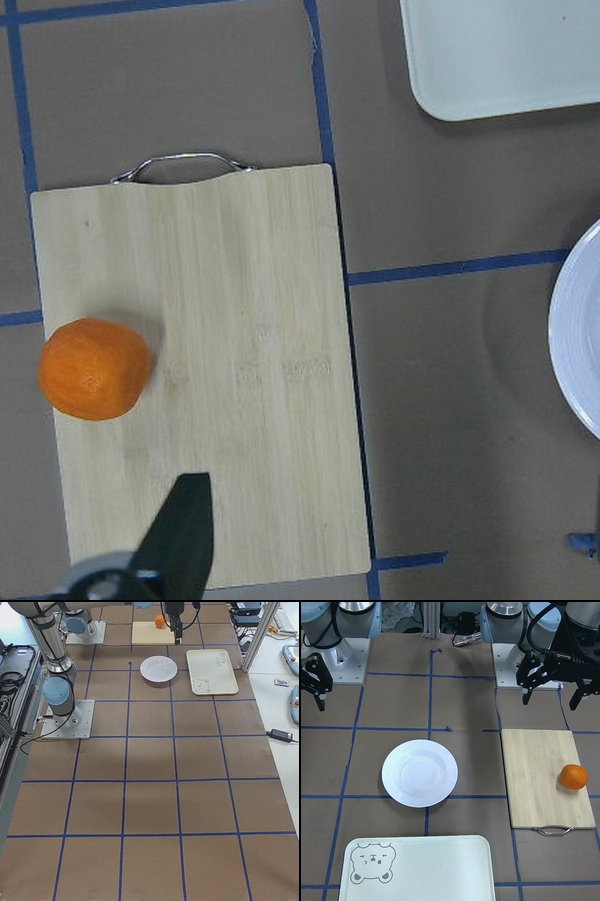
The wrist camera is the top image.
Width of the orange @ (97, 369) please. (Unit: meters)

0.075 m

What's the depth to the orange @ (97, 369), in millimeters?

439 mm

